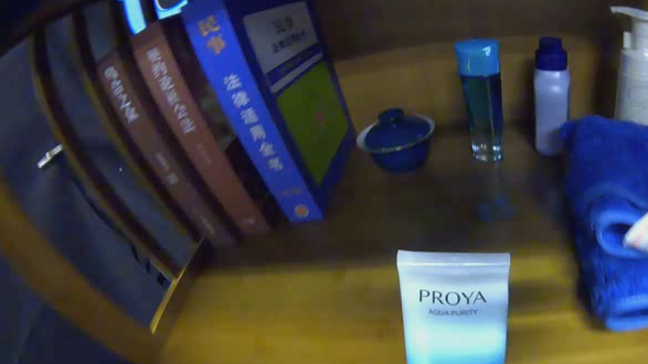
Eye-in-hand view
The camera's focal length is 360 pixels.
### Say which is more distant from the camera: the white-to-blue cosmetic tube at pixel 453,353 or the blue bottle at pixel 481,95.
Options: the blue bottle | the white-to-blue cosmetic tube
the blue bottle

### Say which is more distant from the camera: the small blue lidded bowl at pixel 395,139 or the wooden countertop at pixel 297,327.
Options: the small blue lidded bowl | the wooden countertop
the small blue lidded bowl

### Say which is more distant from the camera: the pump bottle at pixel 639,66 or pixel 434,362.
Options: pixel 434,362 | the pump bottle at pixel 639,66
the pump bottle at pixel 639,66

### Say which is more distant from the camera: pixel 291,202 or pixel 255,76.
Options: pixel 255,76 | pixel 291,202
pixel 291,202

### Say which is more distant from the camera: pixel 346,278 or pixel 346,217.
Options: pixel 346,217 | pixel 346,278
pixel 346,217

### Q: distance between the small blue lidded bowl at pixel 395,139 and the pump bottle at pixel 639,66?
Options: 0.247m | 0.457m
0.247m

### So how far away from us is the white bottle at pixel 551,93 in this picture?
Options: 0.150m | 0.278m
0.278m

